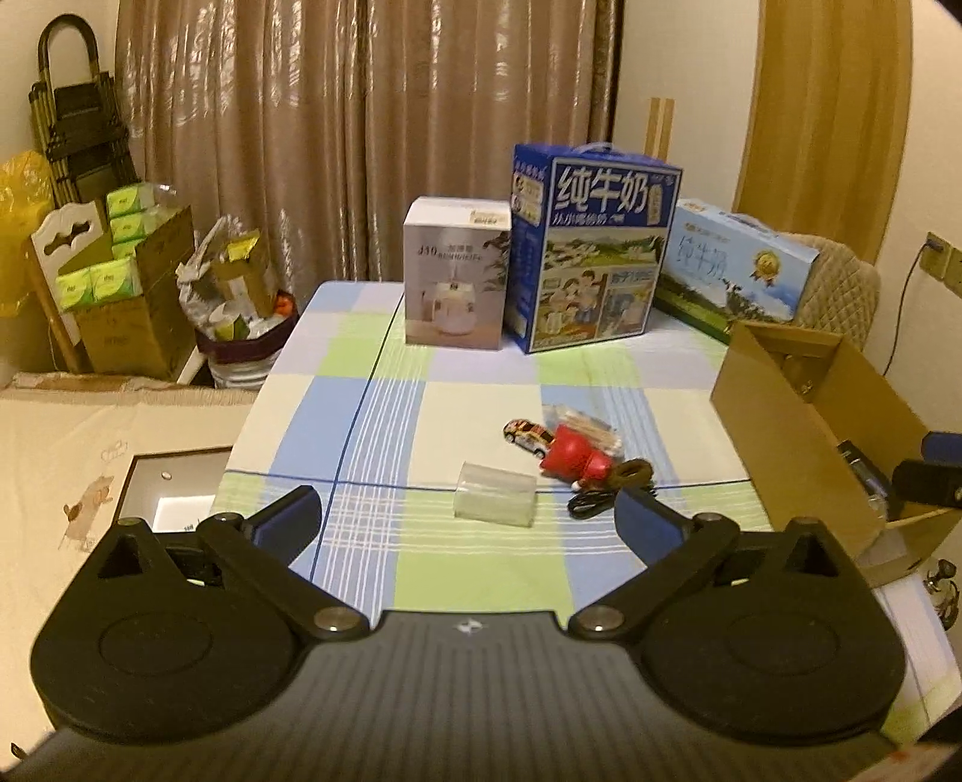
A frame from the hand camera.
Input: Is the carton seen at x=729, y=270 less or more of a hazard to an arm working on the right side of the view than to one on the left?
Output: More.
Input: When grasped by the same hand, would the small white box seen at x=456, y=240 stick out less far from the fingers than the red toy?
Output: No.
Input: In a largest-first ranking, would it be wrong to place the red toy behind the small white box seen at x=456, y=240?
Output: No.
